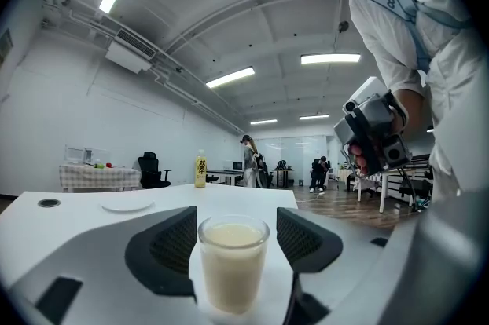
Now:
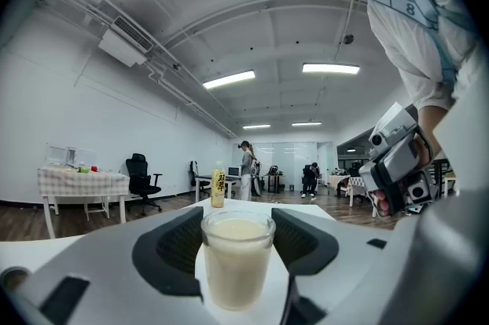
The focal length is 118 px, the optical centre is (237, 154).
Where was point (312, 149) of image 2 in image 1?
[322, 143]
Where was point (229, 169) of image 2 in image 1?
[234, 163]
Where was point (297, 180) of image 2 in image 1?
[306, 174]
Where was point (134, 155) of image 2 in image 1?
[146, 153]
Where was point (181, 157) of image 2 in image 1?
[191, 154]
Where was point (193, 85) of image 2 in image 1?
[198, 86]
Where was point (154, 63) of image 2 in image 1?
[159, 68]
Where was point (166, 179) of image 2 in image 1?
[175, 174]
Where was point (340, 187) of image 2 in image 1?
[350, 181]
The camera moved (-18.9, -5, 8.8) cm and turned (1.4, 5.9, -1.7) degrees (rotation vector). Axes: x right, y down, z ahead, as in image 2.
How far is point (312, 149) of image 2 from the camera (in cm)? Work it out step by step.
Same point in image 1: (322, 143)
Lens distortion: too large to triangulate
Depth by eye ≈ 521.4 cm
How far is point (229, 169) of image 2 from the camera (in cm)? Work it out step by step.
Same point in image 1: (234, 163)
Lens distortion: small
Corrected for the turn = (234, 163) rotated by (-1.4, -5.9, 1.7) degrees = (221, 166)
Parallax in x = 221 - 229 = -8 px, too small to triangulate
Depth by eye ≈ 254.4 cm
